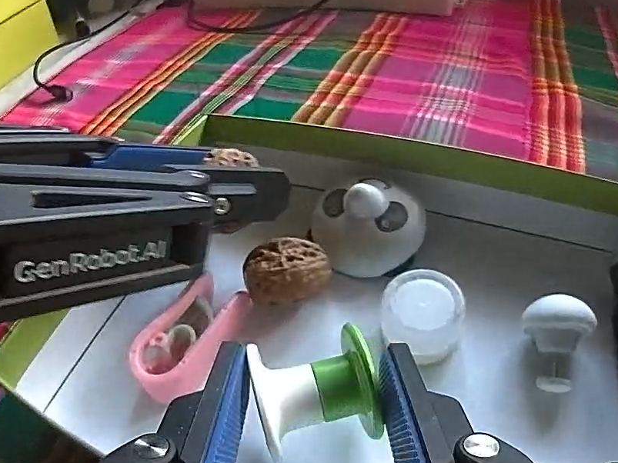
Q: pos of the round panda fan relative to cam, x right, y up, z forward, in centimeters
A: (2.2, 0.4, 17.0)
Q: What translation vector, in centimeters, points from the camera to the white knob? Axes: x right, y up, z forward.
A: (7.7, -2.7, 13.0)
Q: Please state where the pink clip is relative to the camera as three numbers (x, y, z) in centimeters, using axes x right, y up, z forward.
A: (-4.5, -3.6, 14.7)
